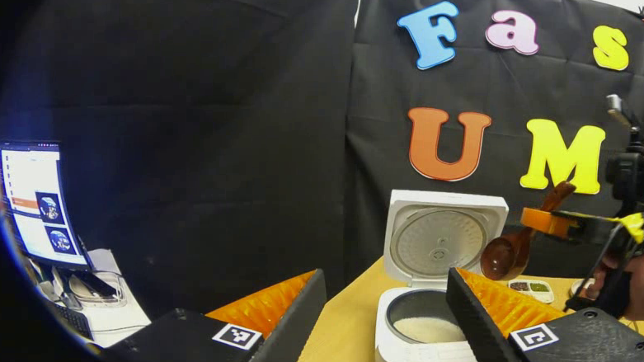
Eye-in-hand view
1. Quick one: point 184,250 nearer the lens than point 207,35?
no
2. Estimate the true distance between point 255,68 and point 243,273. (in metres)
approximately 0.768 m
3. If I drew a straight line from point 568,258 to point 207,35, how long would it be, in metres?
approximately 1.501 m
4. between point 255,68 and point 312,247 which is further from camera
point 312,247
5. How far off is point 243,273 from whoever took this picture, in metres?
approximately 0.853 m
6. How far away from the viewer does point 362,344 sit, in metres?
approximately 0.457 m
